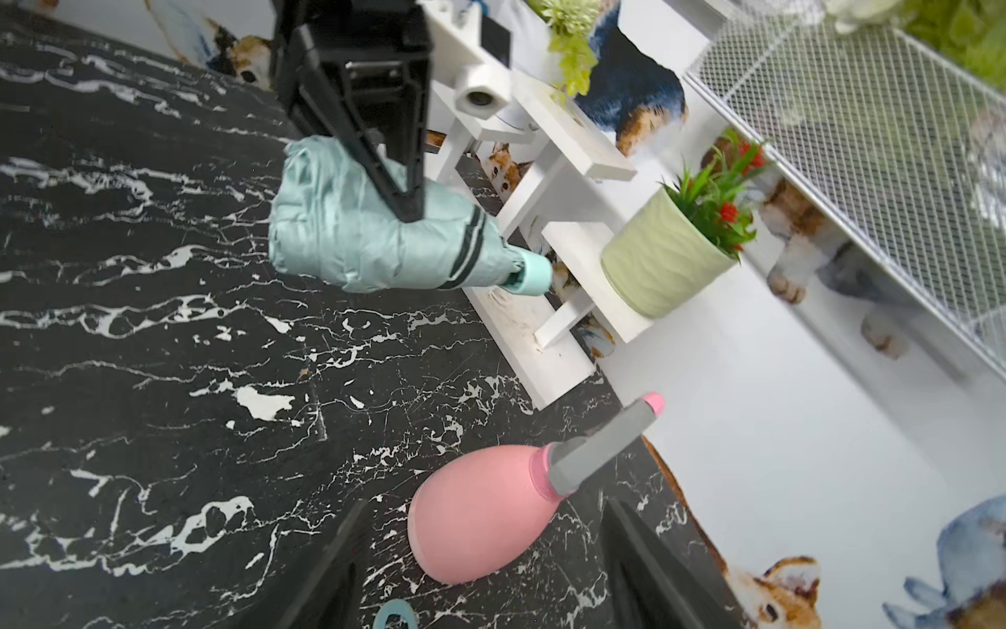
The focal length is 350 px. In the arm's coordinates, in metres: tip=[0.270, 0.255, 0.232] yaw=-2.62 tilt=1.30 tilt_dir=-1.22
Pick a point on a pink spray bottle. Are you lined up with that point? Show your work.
Pink spray bottle: pixel (483, 507)
Where the gripper would land if lowered vertically: (307, 621)
Gap right in the picture ≈ 0.071 m
Gap up in the picture ≈ 0.051 m
Picture right, in the arm's axes = (cos(yaw), sin(yaw)) = (cos(-2.62), sin(-2.62)) = (-0.867, -0.498)
Picture up, in the arm's axes = (-sin(yaw), cos(yaw)) = (0.498, -0.867)
Move = gap right × picture right + gap up × picture up = 0.071 × (-0.867, -0.498) + 0.051 × (0.498, -0.867) = (-0.036, -0.080) m
Target = tip + move = (0.270, 0.255) + (-0.036, -0.080) = (0.234, 0.175) m
Length of the move = √((-0.036)² + (-0.080)²) = 0.088 m
Lined up (within 0.02 m)? 0.088 ≥ 0.02, so no
